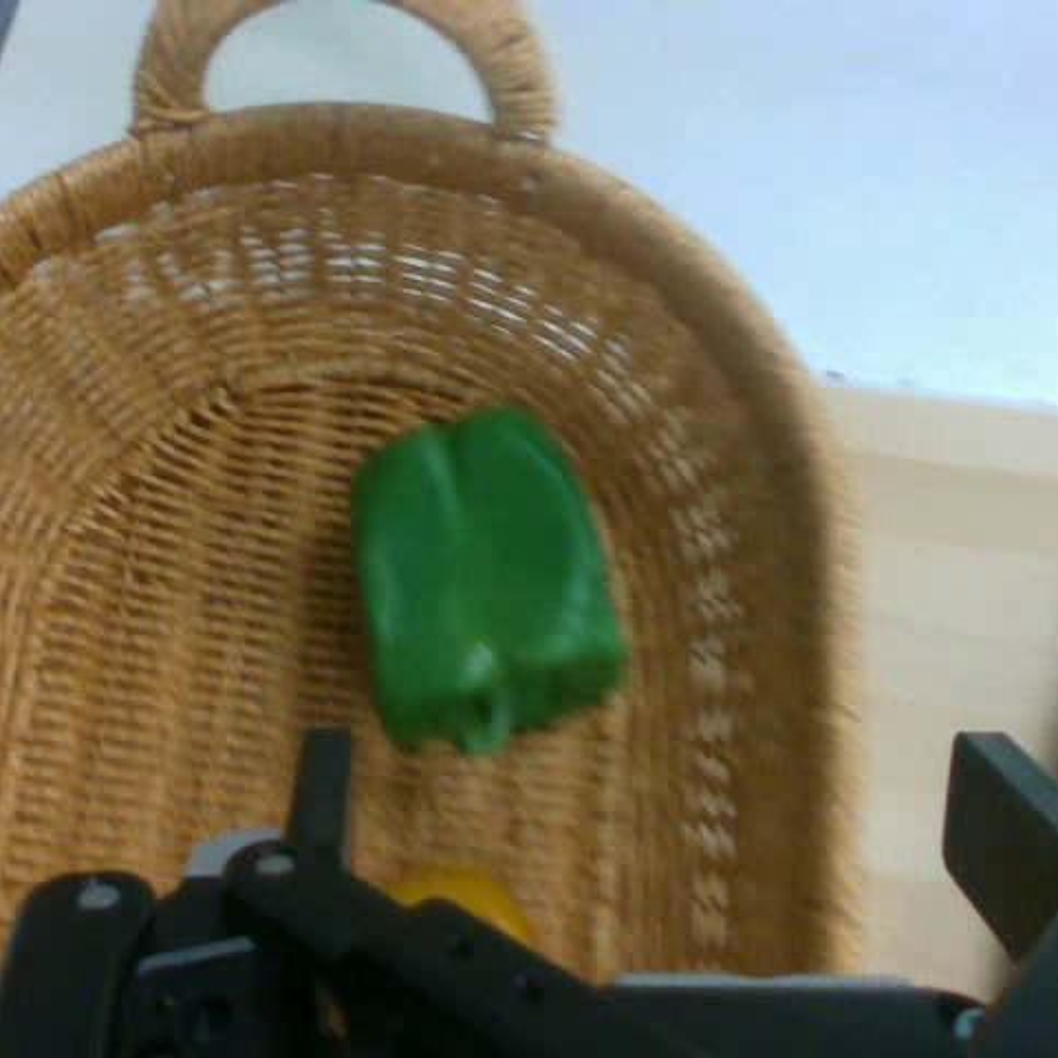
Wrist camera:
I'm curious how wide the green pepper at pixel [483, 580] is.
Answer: 5.9 centimetres
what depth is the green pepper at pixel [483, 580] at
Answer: 31.7 centimetres
